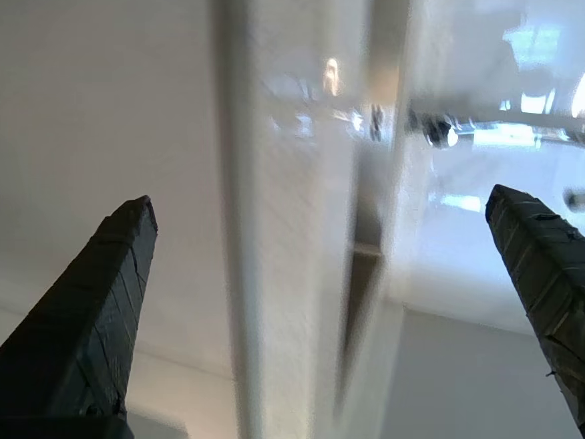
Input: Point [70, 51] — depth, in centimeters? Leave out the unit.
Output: 27.1
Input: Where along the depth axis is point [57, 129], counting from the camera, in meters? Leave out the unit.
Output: 0.305
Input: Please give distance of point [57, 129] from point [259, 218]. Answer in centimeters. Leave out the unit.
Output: 17.1
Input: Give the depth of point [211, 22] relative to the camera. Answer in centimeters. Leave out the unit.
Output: 23.3
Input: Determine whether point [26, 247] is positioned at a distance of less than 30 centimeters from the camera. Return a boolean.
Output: False
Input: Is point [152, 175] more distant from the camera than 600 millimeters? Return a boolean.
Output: False
